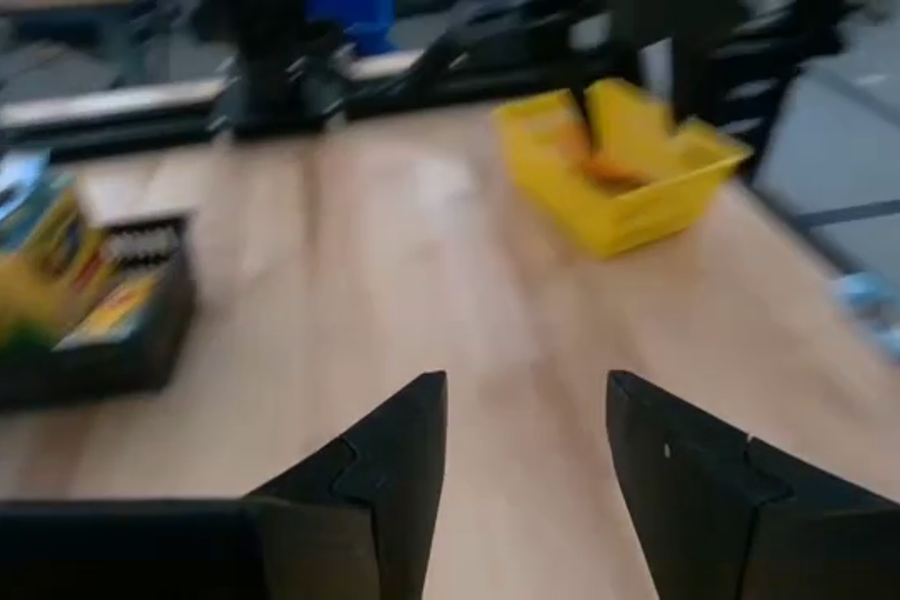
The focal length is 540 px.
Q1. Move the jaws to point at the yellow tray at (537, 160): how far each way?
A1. 0.028 metres right, 0.021 metres up

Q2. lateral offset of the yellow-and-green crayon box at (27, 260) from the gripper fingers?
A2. 0.218 metres left

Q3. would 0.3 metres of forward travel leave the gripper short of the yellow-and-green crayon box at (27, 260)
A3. No

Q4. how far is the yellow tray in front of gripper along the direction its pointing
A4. 0.294 metres

